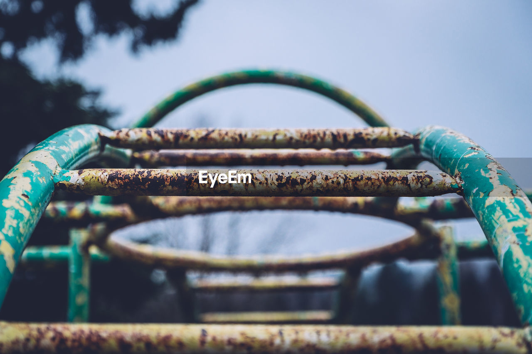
Query: Distance of the spot at column 102, row 186 from the lens, in centimetres?
Result: 47.8 centimetres
Query: Determine whether the spot at column 528, row 216 or the ladder rung at column 259, row 157 is closer to the camera.
Result: the spot at column 528, row 216
Query: Checking: how far is the rusty metal bar at column 256, row 181 from my camera right now, in centimetres?
Result: 47.6 centimetres
